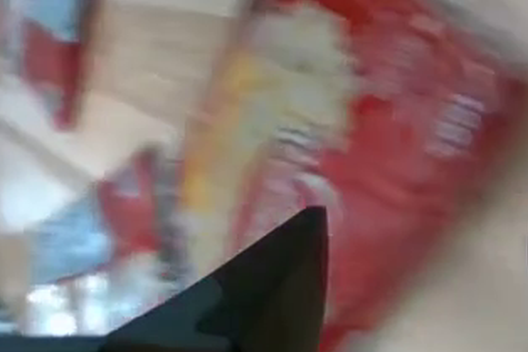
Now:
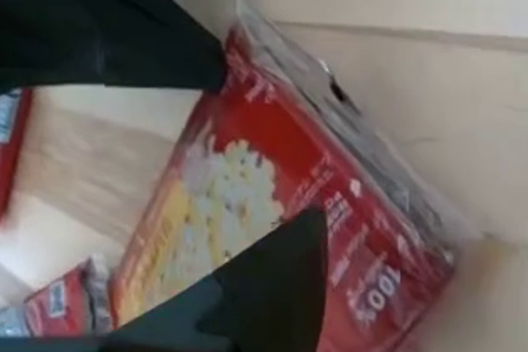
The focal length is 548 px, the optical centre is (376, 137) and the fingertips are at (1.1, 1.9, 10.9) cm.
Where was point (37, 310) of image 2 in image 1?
[107, 202]
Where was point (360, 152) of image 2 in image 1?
out of view
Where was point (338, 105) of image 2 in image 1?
out of view
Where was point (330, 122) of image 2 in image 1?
out of view
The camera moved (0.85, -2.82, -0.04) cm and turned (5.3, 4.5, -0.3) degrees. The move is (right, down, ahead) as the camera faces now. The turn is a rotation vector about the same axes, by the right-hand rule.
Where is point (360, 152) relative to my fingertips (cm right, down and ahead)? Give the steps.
In image 1: out of view, so can't triangulate
Estimated depth: about 14.6 cm
Right of the camera = (x - centre x) * depth / focal length = (360 - 376) * 14.6 / 548 = -0.4 cm
Down from the camera = (y - centre y) * depth / focal length = (152 - 137) * 14.6 / 548 = 0.4 cm
From the fingertips = (right, down, depth) - fingertips = (-0.4, 0.4, 14.6) - (1.1, 1.9, 10.9) = (-1.5, -1.5, 3.7) cm
Is that point where the fingertips would close? no
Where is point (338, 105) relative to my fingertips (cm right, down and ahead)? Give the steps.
In image 1: out of view, so can't triangulate
Estimated depth: about 15.2 cm
Right of the camera = (x - centre x) * depth / focal length = (338 - 376) * 15.2 / 548 = -1.1 cm
Down from the camera = (y - centre y) * depth / focal length = (105 - 137) * 15.2 / 548 = -0.9 cm
From the fingertips = (right, down, depth) - fingertips = (-1.1, -0.9, 15.2) - (1.1, 1.9, 10.9) = (-2.2, -2.8, 4.3) cm
Is that point where the fingertips would close? no
